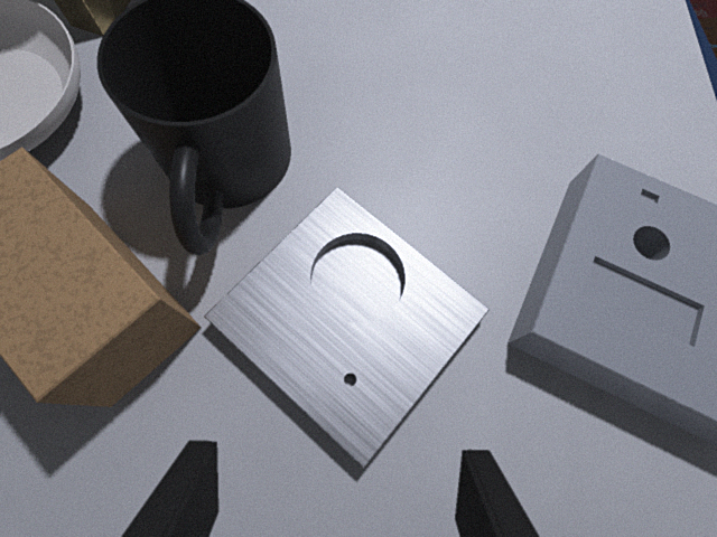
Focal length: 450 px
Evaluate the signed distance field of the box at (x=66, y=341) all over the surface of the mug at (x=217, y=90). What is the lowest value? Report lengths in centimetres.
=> 2.0 cm
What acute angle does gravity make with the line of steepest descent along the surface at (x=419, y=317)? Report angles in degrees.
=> 90 degrees
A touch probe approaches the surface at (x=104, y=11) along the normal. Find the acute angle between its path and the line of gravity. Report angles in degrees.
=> 90 degrees
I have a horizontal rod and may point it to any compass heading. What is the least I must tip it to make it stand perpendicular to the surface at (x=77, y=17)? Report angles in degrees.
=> 0 degrees
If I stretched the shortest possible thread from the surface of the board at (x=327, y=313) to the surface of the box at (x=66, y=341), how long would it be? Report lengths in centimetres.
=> 0.5 cm
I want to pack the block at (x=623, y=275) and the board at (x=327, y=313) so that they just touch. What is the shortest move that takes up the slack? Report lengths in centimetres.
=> 1.7 cm
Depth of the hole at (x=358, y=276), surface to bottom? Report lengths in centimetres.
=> 0.9 cm
